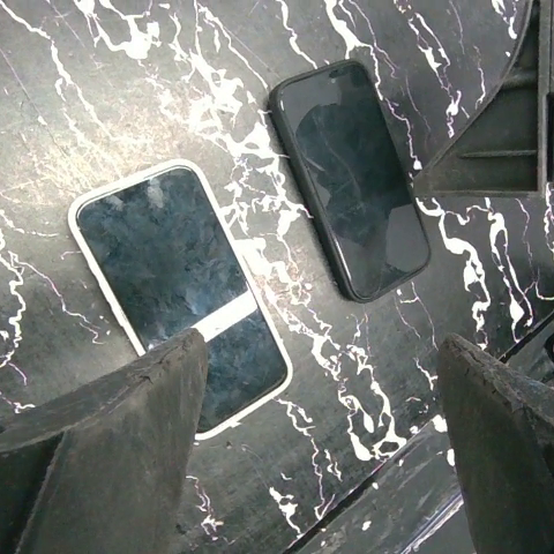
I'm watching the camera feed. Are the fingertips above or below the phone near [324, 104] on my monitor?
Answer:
The fingertips appear below the phone near [324, 104] in the picture.
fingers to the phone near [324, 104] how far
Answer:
Close to 21.6 cm.
